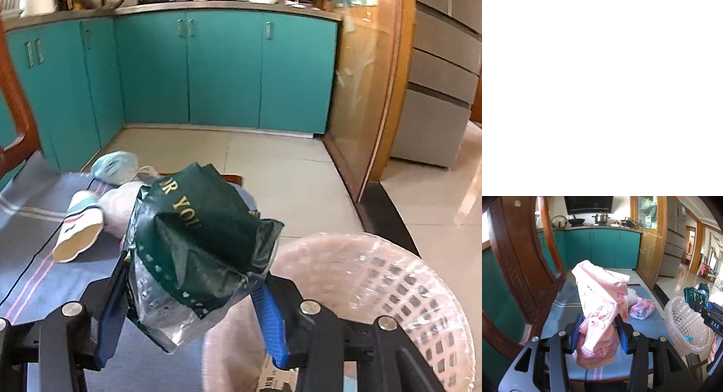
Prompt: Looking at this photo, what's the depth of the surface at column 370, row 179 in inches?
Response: Roughly 52 in

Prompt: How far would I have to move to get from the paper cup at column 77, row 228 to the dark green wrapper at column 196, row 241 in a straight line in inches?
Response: Roughly 10 in

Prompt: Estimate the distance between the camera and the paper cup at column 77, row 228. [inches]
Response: Roughly 11 in

